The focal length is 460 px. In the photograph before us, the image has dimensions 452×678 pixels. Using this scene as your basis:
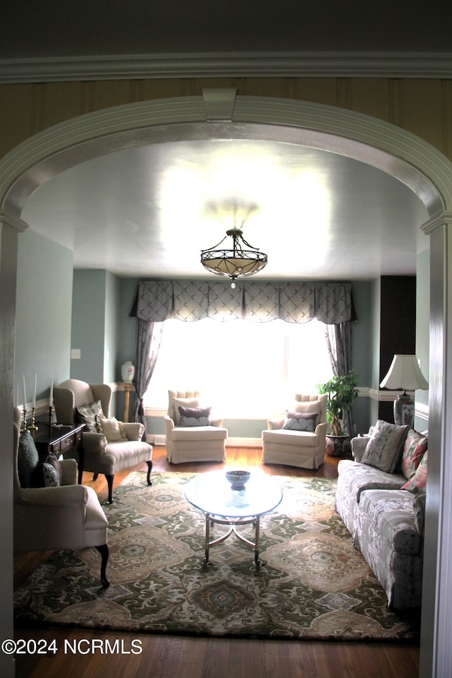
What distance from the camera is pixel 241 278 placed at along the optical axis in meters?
7.20

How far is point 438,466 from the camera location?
179 cm

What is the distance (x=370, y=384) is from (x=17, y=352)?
5.19 m

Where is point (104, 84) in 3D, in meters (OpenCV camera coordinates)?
(-0.50, -1.05, 1.92)

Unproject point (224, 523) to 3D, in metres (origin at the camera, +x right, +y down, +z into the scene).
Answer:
(-0.01, 1.36, 3.43)

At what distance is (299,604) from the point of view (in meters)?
2.88

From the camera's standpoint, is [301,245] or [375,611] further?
[301,245]

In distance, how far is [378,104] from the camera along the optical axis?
72.9 inches

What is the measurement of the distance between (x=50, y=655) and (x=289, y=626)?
1.29m

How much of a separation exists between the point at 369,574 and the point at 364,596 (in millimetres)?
316

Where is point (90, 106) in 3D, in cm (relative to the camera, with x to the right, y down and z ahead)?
(-56, -96, 192)

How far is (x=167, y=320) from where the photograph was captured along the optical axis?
7.52 m

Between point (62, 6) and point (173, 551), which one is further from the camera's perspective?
point (173, 551)

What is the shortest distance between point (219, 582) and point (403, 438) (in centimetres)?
201

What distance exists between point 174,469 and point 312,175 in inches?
169

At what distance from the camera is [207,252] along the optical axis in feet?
13.3

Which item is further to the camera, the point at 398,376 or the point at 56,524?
the point at 398,376

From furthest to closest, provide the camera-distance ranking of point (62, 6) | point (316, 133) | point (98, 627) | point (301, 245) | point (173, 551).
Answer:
1. point (301, 245)
2. point (173, 551)
3. point (98, 627)
4. point (316, 133)
5. point (62, 6)

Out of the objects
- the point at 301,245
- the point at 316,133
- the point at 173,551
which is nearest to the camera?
the point at 316,133

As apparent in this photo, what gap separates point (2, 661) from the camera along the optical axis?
193 centimetres

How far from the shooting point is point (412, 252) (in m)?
4.98

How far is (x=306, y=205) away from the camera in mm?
3484

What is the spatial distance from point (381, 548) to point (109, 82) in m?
3.04
